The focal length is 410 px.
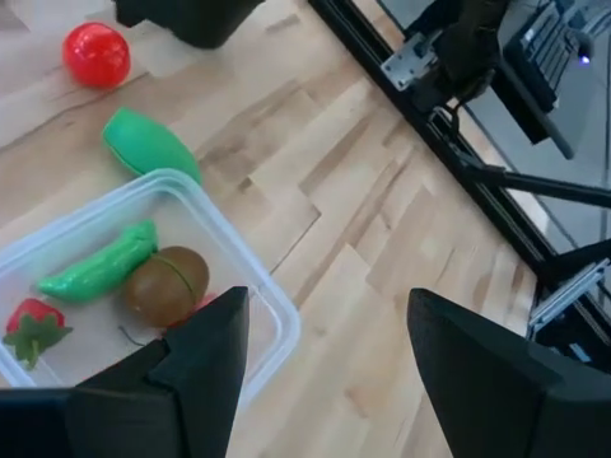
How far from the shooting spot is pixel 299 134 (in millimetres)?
506

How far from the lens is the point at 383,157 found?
589 mm

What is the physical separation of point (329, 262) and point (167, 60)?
0.276m

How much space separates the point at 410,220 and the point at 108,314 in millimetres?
401

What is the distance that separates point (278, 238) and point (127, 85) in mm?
209

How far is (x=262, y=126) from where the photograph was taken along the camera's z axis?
0.474 metres

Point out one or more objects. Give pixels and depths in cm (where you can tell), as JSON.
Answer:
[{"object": "long green pod", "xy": [99, 260], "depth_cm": 29.1}, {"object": "clear tupperware", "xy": [3, 275]}, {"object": "brown kiwi ball", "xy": [167, 286], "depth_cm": 29.3}]

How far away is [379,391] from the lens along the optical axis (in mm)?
431

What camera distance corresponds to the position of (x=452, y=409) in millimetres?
84

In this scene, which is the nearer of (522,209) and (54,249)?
(54,249)

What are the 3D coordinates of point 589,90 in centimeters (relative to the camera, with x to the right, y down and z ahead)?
(75.5, -36.7, 111.3)

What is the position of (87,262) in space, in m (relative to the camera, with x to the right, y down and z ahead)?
(-0.156, 0.024, 0.288)

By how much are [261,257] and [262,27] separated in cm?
32.3

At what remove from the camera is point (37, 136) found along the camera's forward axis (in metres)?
0.325

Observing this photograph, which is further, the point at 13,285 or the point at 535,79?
the point at 535,79

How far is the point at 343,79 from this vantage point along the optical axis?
1.981ft

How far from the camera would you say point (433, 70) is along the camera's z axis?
630 mm

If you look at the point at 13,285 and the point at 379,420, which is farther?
the point at 379,420
